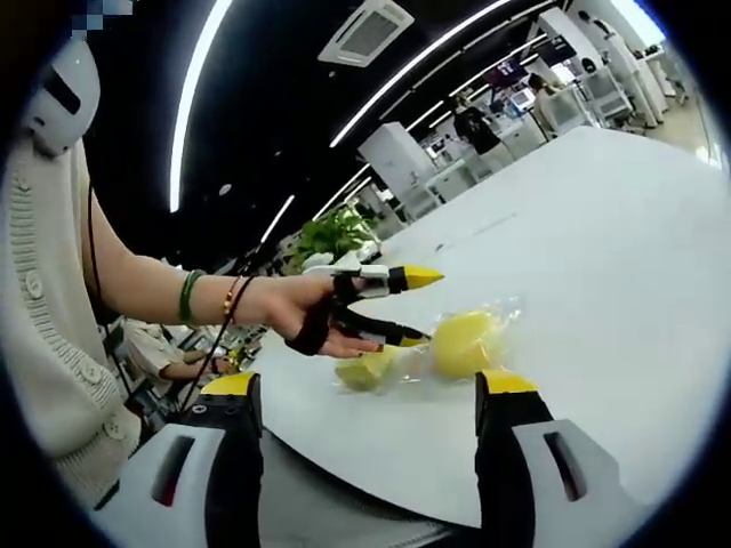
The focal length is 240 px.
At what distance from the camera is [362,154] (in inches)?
218.94

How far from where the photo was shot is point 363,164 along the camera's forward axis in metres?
5.49

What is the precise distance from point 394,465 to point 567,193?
55.0 centimetres

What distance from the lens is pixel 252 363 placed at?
44.89 inches

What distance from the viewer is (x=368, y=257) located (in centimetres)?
117.6

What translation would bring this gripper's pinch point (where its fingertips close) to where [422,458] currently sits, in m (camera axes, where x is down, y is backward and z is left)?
(0.123, -0.045, -0.040)

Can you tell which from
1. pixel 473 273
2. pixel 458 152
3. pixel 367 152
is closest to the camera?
pixel 473 273

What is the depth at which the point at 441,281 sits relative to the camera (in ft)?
1.58

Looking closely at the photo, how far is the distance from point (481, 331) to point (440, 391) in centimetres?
8.4

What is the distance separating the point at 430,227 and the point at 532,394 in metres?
0.95

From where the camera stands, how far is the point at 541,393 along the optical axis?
0.14 meters

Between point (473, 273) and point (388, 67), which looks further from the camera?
point (388, 67)

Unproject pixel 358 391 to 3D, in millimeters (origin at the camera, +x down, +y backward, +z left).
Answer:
(194, -351, 16)

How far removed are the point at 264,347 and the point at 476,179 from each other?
320.2cm

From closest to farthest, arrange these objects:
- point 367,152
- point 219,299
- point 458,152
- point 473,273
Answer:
1. point 219,299
2. point 473,273
3. point 458,152
4. point 367,152

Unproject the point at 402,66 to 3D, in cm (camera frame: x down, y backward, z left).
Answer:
(-338.3, -290.5, -57.8)

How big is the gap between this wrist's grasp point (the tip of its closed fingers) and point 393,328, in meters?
0.18

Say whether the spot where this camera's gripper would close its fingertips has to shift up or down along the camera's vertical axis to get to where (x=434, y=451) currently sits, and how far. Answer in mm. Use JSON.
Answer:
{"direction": "down", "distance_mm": 115}

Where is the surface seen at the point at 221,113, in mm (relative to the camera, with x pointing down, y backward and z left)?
(-1735, -1871, 1625)

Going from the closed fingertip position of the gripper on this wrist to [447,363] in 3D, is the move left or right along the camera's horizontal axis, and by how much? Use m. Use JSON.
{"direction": "right", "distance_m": 0.075}

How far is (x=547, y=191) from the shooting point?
42.8 cm

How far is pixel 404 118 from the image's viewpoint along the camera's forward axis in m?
5.30

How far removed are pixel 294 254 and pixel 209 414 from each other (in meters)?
0.97

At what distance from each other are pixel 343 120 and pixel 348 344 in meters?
4.41

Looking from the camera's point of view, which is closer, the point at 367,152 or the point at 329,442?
the point at 329,442

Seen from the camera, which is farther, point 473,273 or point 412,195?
point 412,195

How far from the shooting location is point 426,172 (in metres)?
5.25
